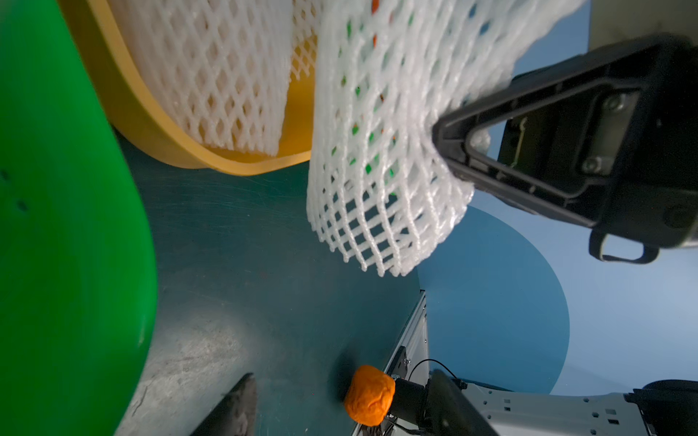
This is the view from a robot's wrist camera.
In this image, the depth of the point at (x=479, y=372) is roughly 0.68 m.
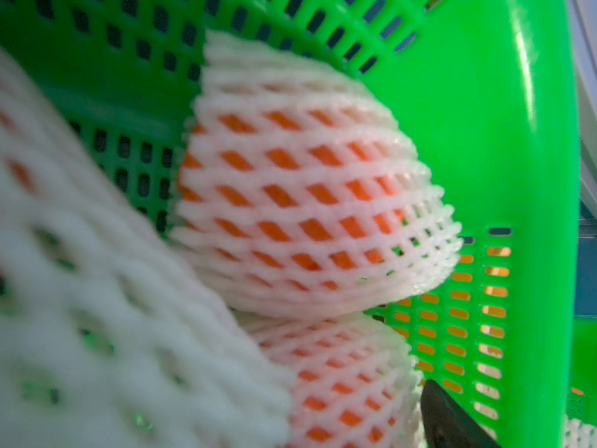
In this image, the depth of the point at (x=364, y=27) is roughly 0.08 m.
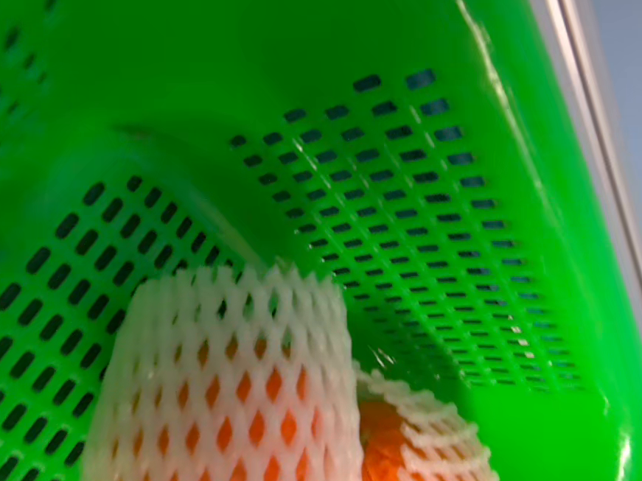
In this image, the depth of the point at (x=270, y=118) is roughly 0.14 m.
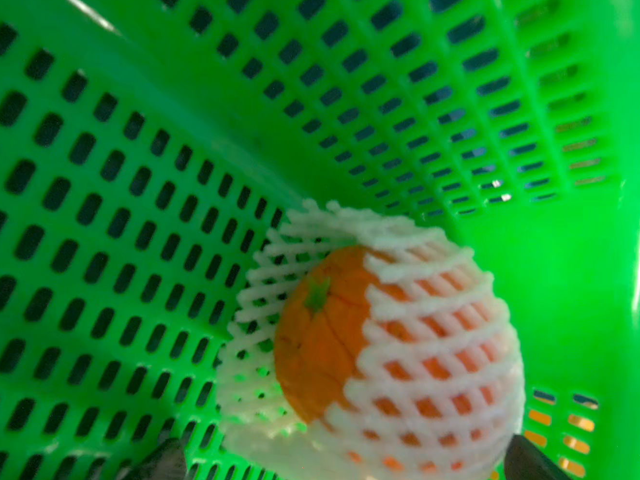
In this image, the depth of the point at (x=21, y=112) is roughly 0.08 m.
